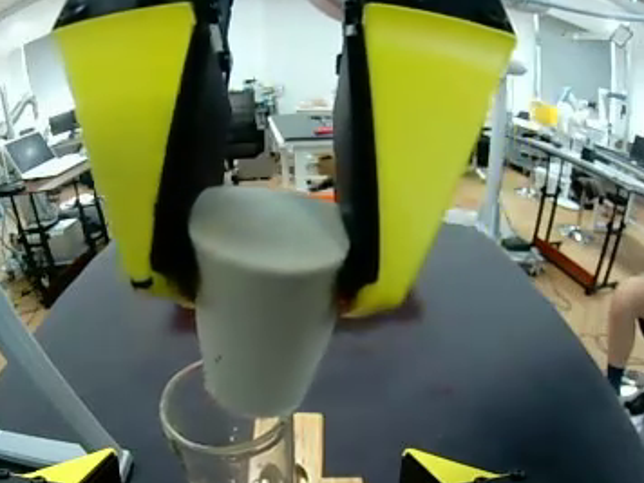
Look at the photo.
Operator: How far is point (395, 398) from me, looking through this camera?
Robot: About 313 millimeters.
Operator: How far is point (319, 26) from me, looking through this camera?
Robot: About 4514 millimeters.
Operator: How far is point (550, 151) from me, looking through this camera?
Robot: About 2130 millimeters.
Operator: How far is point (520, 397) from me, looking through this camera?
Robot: About 311 millimeters.
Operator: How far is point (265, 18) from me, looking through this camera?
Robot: About 4360 millimeters.
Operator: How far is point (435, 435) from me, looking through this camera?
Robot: About 275 millimeters.
